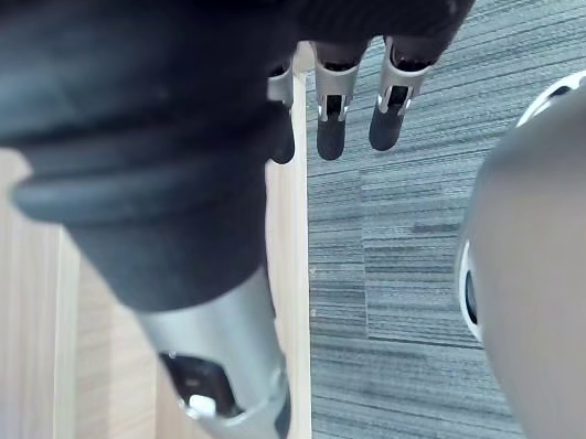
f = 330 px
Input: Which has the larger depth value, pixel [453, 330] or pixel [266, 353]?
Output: pixel [453, 330]
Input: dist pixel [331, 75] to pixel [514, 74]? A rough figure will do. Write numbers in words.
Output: five hundred thirty-three millimetres
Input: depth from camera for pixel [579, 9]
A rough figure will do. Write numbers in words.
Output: four hundred ninety-two millimetres
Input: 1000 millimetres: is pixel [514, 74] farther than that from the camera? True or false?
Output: false
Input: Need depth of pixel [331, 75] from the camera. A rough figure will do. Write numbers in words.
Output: one hundred forty-two millimetres
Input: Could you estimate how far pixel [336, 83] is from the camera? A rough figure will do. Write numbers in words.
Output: one hundred forty-nine millimetres
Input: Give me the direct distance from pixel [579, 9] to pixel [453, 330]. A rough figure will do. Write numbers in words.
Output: five hundred sixteen millimetres
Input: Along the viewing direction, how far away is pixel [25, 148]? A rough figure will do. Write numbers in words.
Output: forty-three millimetres
